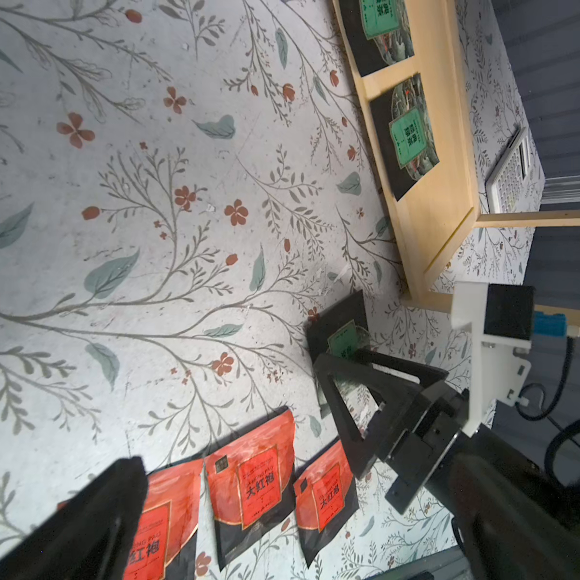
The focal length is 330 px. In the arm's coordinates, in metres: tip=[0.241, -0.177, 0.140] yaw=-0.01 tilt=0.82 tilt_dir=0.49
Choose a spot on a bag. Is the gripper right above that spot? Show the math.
Bag: pixel (251, 466)
Where the gripper would land: (143, 364)
Error right in the image ≈ 0.071 m
Error up in the image ≈ -0.088 m
Image right, in the arm's axes = (cos(yaw), sin(yaw)) = (cos(-0.01), sin(-0.01)) = (1.000, -0.010)
Image up, in the arm's axes = (-sin(yaw), cos(yaw)) = (0.010, 1.000)
Move = error right × image right + error up × image up = 0.071 × (1.000, -0.010) + (-0.088) × (0.010, 1.000) = (0.070, -0.089) m
Target = tip + move = (0.241, -0.177) + (0.070, -0.089) = (0.311, -0.266) m
Distance to move = √(0.070² + (-0.089)²) = 0.113 m
Lined up (within 0.02 m)? 0.113 ≥ 0.02, so no
